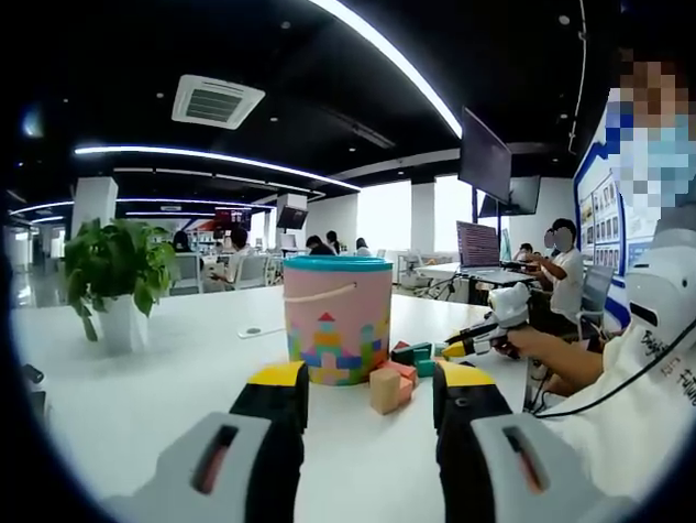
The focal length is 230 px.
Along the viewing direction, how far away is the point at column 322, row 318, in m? 0.3 m
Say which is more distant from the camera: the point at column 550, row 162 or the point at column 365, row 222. the point at column 365, row 222
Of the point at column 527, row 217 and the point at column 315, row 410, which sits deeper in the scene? the point at column 527, row 217
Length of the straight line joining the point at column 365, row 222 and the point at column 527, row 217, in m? 3.9 m
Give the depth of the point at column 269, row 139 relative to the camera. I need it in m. 3.5 m
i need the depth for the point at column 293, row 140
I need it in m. 3.7 m
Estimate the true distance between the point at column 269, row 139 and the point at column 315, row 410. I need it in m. 4.3 m
